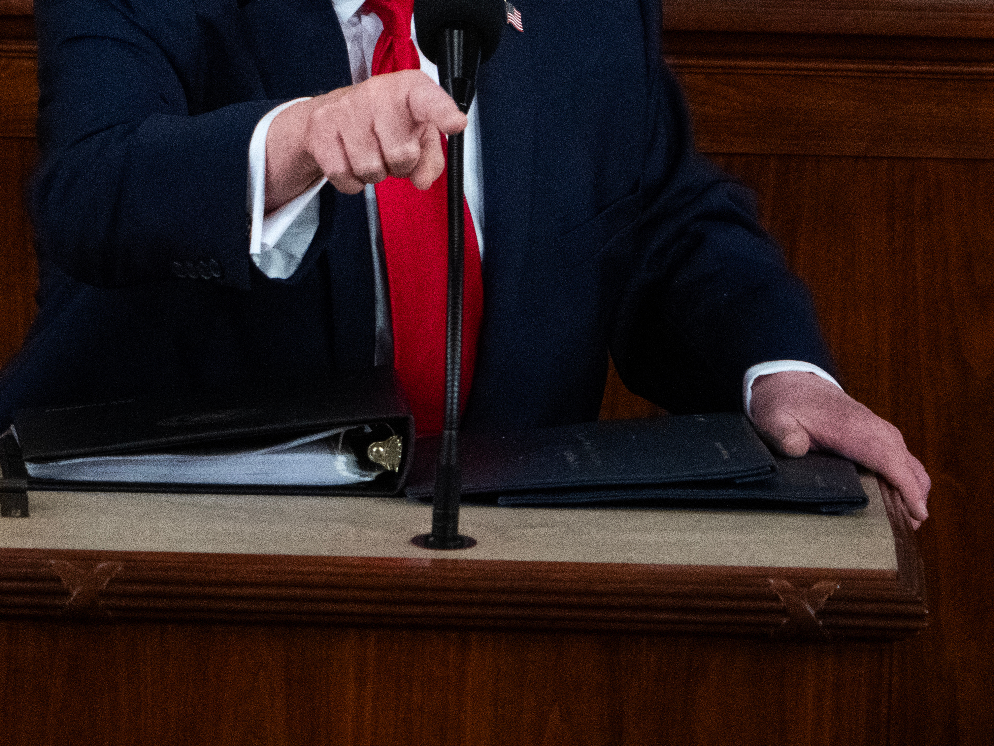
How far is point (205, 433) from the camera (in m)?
19.131
